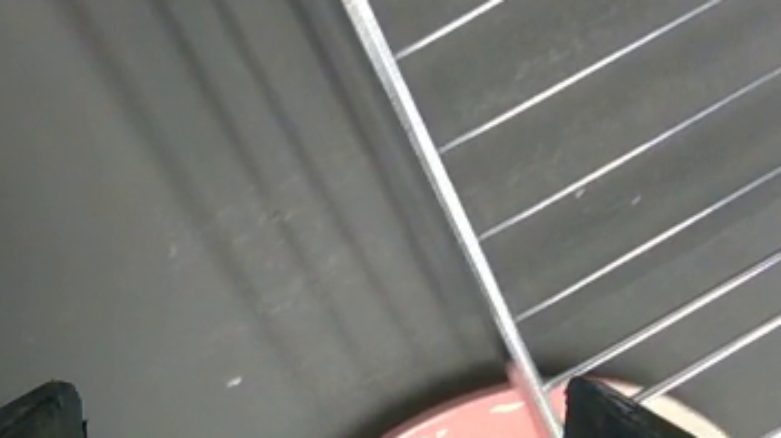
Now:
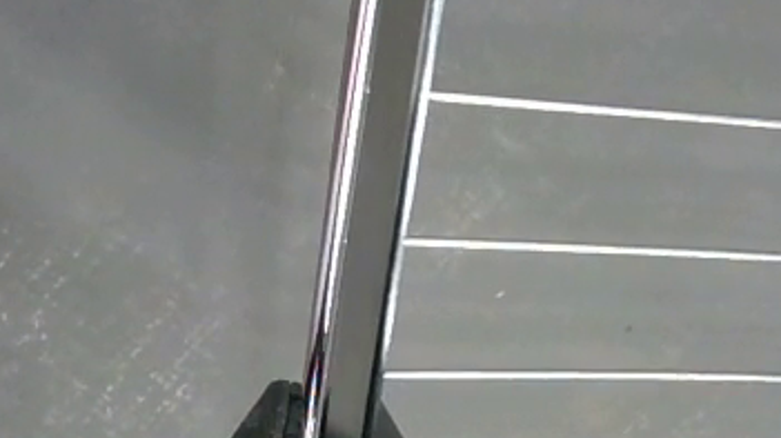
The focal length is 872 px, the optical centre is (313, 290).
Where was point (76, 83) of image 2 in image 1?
out of view
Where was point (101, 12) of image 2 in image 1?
out of view
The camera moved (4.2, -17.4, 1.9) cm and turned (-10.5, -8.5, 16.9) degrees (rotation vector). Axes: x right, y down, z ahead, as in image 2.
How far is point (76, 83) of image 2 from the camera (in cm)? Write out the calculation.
Same point in image 1: out of view, so can't triangulate
Estimated depth ≈ 16.9 cm
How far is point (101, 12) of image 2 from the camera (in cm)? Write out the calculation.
Same point in image 1: out of view, so can't triangulate
Estimated depth ≈ 16.4 cm
